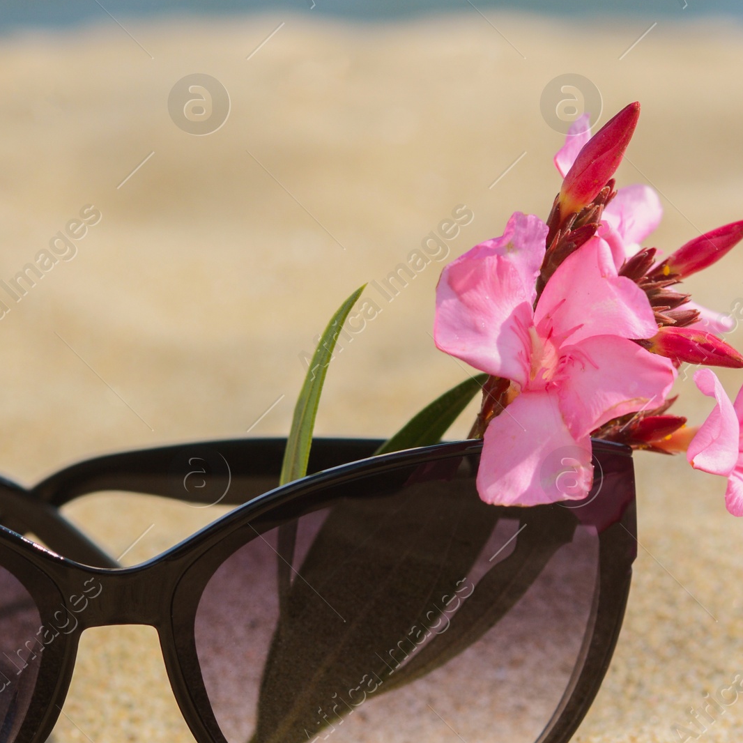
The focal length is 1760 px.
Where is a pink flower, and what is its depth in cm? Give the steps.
Position in the image: (549, 356)
Opposite edges: (529, 216), (566, 497)
Apparent span = √((566 - 529)² + (497 - 216)²) = 283 px
True span ≈ 3.7 cm
Depth = focal length · true span / apparent span = 1760 · 3.7 / 283 = 23.0 cm
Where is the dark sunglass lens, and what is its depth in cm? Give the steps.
Position in the image: (399, 646)
Opposite edges: (221, 723), (596, 555)
Apparent span = √((596 - 221)² + (723 - 555)²) = 411 px
True span ≈ 6.3 cm
Depth = focal length · true span / apparent span = 1760 · 6.3 / 411 = 27.0 cm
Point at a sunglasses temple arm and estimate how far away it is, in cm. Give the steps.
Position in the image: (199, 470)
Opposite edges: (32, 490), (377, 450)
Apparent span = √((377 - 32)² + (490 - 450)²) = 347 px
True span ≈ 6.2 cm
Depth = focal length · true span / apparent span = 1760 · 6.2 / 347 = 31.4 cm
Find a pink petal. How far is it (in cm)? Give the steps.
Position in the image: (492, 300)
Opposite edges: (474, 366), (518, 211)
Apparent span = √((518 - 474)² + (366 - 211)²) = 161 px
True span ≈ 2.1 cm
Depth = focal length · true span / apparent span = 1760 · 2.1 / 161 = 23.0 cm
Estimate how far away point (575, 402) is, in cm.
22.8
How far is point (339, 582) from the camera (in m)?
0.26
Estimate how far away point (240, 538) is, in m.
0.26
